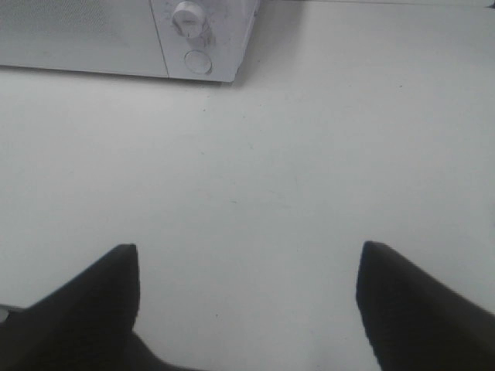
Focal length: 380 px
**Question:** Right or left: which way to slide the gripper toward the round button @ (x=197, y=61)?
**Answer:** left

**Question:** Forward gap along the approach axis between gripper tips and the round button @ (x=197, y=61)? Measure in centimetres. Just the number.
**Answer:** 41.4

